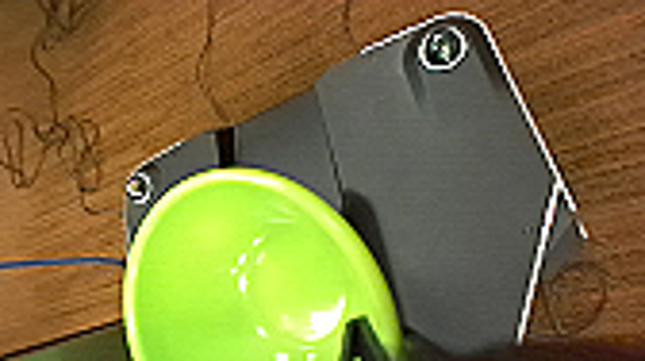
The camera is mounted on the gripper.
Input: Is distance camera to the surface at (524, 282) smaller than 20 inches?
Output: Yes.
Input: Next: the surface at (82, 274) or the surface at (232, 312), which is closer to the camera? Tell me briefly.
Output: It looks like the surface at (232, 312) is nearer.
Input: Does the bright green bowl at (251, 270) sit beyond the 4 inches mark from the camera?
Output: Yes.
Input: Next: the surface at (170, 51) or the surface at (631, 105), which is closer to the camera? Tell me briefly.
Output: The surface at (631, 105) is the nearer one.
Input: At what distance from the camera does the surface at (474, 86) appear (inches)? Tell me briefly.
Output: Looks like 16.2 inches.
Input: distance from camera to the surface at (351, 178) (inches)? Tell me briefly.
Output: About 17.8 inches.
